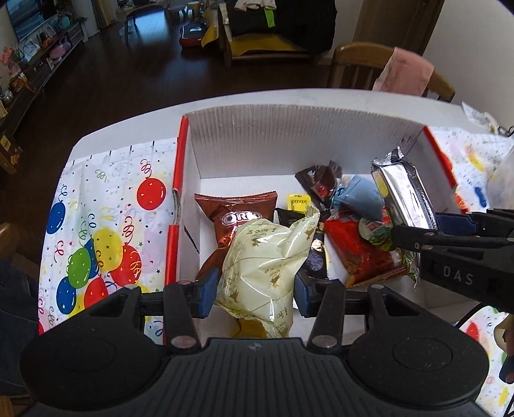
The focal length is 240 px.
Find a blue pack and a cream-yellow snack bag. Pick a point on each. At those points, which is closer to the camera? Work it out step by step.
Blue pack: at (360, 195), depth: about 25.8 cm
Cream-yellow snack bag: at (267, 263), depth: about 12.4 cm
Depths: 12.4 < 25.8
Answer: cream-yellow snack bag
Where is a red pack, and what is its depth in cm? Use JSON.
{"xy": [357, 250], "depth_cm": 23.3}
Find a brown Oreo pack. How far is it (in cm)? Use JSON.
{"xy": [238, 214], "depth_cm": 22.4}
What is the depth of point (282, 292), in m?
0.121
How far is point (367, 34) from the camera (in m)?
1.537
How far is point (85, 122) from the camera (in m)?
1.408
